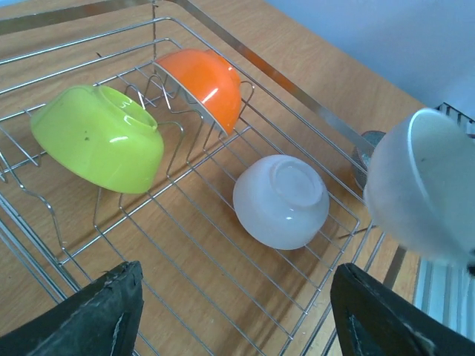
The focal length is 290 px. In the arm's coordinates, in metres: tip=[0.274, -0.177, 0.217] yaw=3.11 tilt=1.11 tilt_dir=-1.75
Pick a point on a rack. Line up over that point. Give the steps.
Rack: at (225, 294)
Spot straight below the gripper: (169, 345)
Gap right in the image ≈ 0.049 m
Gap up in the image ≈ 0.049 m
Image right, in the arm's axes = (cos(yaw), sin(yaw)) = (cos(3.11), sin(3.11)) = (-1.000, 0.032)
Image up, in the arm's axes = (-sin(yaw), cos(yaw)) = (-0.032, -1.000)
Move = gap right * image right + gap up * image up = 0.049 * (-1.000, 0.032) + 0.049 * (-0.032, -1.000) = (-0.051, -0.047) m
Target = tip + move = (0.274, -0.177) + (-0.051, -0.047) = (0.223, -0.224) m
Length of the move = sqrt((-0.051)^2 + (-0.047)^2) = 0.069 m
Lined up already (within 0.02 m)? 0.069 >= 0.02, so no
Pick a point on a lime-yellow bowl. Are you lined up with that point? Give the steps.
Lime-yellow bowl: at (93, 129)
Spot straight below the gripper: (169, 345)
Gap right in the image ≈ -0.089 m
Gap up in the image ≈ 0.124 m
Image right, in the arm's axes = (cos(yaw), sin(yaw)) = (cos(3.11), sin(3.11)) = (-1.000, 0.032)
Image up, in the arm's axes = (-sin(yaw), cos(yaw)) = (-0.032, -1.000)
Move = gap right * image right + gap up * image up = -0.089 * (-1.000, 0.032) + 0.124 * (-0.032, -1.000) = (0.085, -0.127) m
Target = tip + move = (0.274, -0.177) + (0.085, -0.127) = (0.359, -0.304) m
Length of the move = sqrt(0.085^2 + (-0.127)^2) = 0.153 m
Lined up (within 0.02 m)? 0.153 >= 0.02, so no
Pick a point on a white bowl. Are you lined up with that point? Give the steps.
White bowl: at (280, 199)
Spot straight below the gripper: (169, 345)
Gap right in the image ≈ 0.085 m
Gap up in the image ≈ 0.127 m
Image right, in the arm's axes = (cos(yaw), sin(yaw)) = (cos(3.11), sin(3.11)) = (-1.000, 0.032)
Image up, in the arm's axes = (-sin(yaw), cos(yaw)) = (-0.032, -1.000)
Move = gap right * image right + gap up * image up = 0.085 * (-1.000, 0.032) + 0.127 * (-0.032, -1.000) = (-0.089, -0.124) m
Target = tip + move = (0.274, -0.177) + (-0.089, -0.124) = (0.185, -0.301) m
Length of the move = sqrt((-0.089)^2 + (-0.124)^2) = 0.153 m
Lined up (within 0.02 m)? 0.153 >= 0.02, so no
